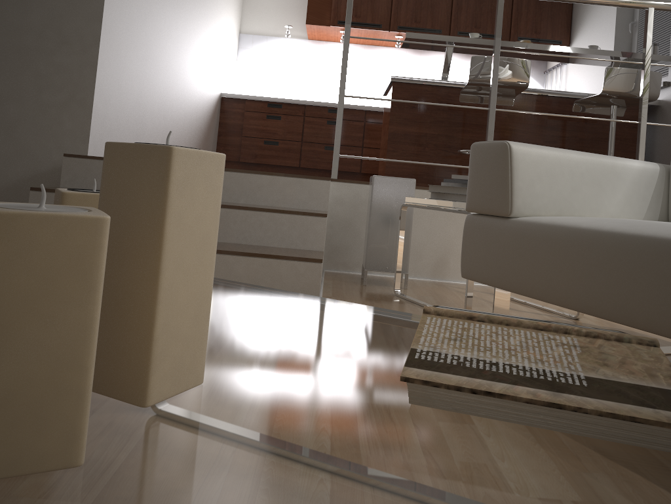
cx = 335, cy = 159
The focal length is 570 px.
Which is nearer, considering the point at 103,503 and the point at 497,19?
the point at 103,503

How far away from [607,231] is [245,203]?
1.67 m

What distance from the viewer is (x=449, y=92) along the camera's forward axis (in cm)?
413

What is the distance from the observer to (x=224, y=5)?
18.4ft

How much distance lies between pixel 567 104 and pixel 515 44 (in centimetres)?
60

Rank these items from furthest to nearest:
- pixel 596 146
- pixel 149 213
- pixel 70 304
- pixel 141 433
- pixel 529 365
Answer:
pixel 596 146
pixel 529 365
pixel 149 213
pixel 141 433
pixel 70 304

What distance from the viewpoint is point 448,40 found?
3973 mm

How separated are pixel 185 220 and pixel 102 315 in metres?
0.09

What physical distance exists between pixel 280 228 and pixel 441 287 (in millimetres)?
833

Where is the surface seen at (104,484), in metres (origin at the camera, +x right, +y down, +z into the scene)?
(-0.12, 0.17, 0.30)

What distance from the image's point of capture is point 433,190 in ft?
7.39

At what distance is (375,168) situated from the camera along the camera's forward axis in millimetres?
5795

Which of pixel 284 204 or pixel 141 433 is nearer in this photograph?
pixel 141 433

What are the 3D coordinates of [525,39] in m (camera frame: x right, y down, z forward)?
(1.95, -1.24, 5.87)

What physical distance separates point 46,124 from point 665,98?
156 inches

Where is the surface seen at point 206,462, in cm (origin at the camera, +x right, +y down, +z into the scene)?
(-7, 17, 33)

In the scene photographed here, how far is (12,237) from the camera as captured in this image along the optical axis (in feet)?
0.97

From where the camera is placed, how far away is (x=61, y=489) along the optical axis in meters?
0.29

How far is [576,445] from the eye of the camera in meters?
0.40

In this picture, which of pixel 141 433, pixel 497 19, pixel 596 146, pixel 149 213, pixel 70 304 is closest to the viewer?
pixel 70 304

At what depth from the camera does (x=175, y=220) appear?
409 mm

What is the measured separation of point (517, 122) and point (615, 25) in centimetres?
161
